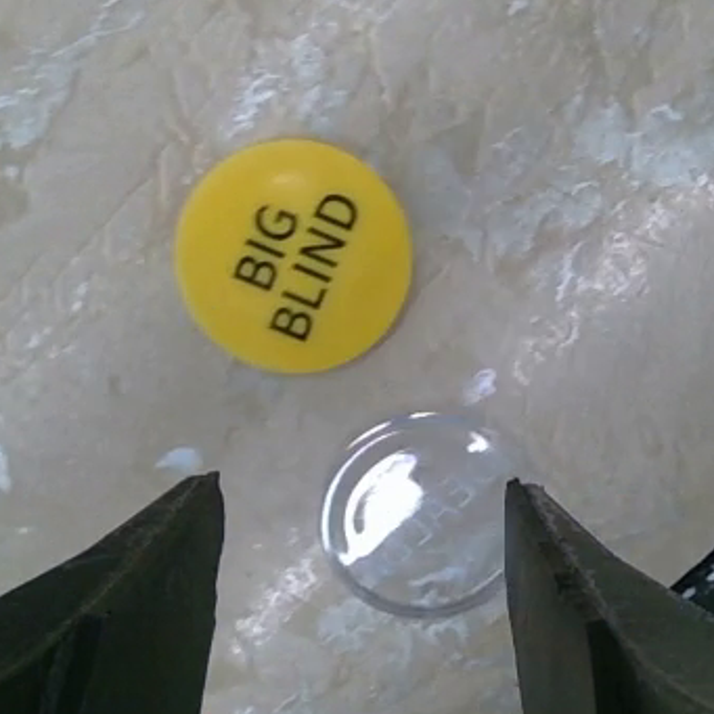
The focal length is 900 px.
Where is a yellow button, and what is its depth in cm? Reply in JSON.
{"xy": [294, 250], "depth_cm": 19.0}
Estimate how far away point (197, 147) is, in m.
0.19
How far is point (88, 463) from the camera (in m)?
0.20
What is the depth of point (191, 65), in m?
0.18
